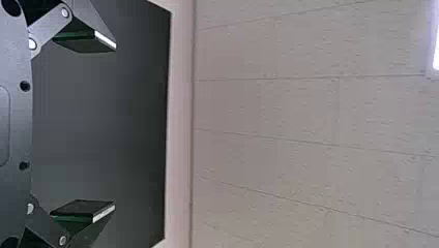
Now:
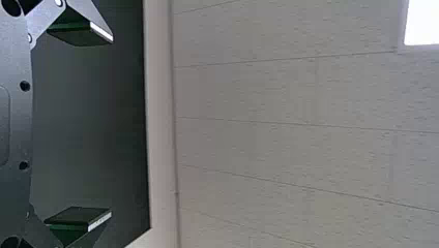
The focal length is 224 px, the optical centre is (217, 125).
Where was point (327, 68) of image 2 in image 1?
[350, 89]
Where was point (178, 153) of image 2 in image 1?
[194, 164]
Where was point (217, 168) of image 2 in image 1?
[233, 183]
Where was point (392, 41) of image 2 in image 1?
[421, 65]
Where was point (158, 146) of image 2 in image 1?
[176, 157]
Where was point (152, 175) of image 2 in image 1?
[168, 185]
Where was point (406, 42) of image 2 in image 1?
[434, 67]
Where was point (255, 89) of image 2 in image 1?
[275, 106]
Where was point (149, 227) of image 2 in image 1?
[163, 238]
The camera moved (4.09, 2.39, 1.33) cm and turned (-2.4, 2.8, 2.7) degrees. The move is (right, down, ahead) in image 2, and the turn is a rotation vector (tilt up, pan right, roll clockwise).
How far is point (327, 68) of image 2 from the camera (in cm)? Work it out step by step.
Match in image 1: (350, 89)
Lens distortion: small
With the camera's turn undone = (350, 89) rotated by (2.4, -2.8, -2.7) degrees = (335, 75)
Shift in x = 335 − 327 = 8 px, too small to triangulate
Depth ≈ 92.7 cm
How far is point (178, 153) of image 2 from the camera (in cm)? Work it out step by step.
Match in image 1: (194, 164)
Lens distortion: small
With the camera's turn undone = (194, 164) rotated by (2.4, -2.8, -2.7) degrees = (185, 156)
Shift in x = 185 − 178 = 7 px, too small to triangulate
Depth ≈ 138.2 cm
